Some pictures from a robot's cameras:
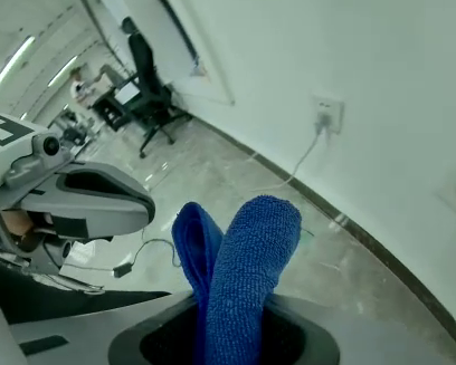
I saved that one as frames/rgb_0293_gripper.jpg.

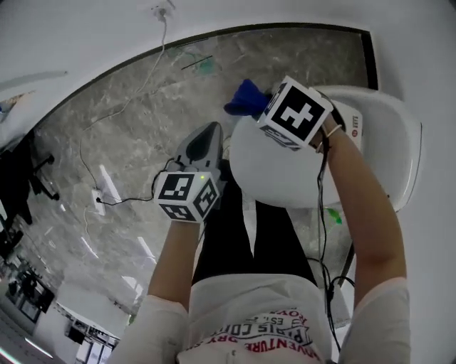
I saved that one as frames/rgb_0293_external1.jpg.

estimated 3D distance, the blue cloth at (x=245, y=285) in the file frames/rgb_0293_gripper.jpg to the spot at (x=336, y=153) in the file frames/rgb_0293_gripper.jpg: 49cm
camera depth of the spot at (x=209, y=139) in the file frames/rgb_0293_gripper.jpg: 135cm
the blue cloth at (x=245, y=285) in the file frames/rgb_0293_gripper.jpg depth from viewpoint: 7cm
